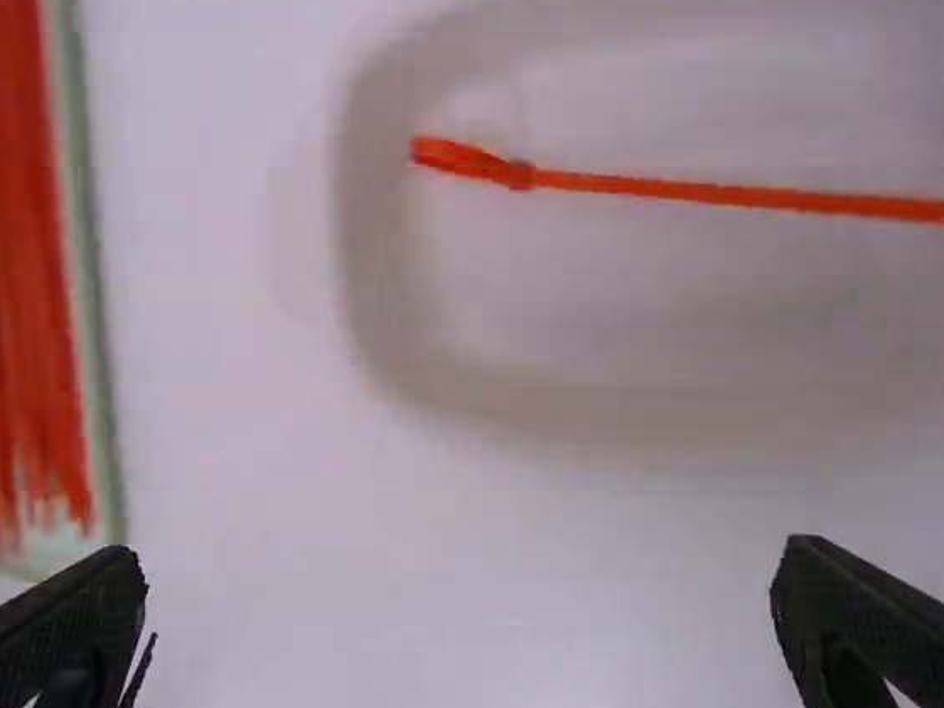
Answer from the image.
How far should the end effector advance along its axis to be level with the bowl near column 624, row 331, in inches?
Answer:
Approximately 4.9 inches
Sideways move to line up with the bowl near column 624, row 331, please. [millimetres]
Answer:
53 millimetres to the right
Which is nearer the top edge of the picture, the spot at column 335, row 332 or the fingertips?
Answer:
The spot at column 335, row 332
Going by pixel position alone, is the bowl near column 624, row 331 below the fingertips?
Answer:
No
